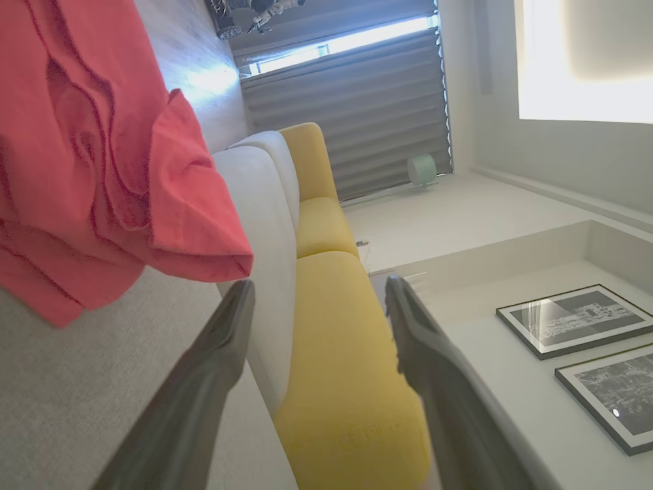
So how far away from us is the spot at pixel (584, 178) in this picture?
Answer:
about 92.7 inches
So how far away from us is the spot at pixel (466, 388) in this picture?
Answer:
about 2.6 inches
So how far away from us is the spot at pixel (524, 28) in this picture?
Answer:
about 105.7 inches
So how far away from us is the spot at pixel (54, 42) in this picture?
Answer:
about 5.3 inches
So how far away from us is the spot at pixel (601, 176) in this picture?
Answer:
about 86.9 inches
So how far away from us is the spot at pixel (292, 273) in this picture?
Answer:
about 50.5 inches
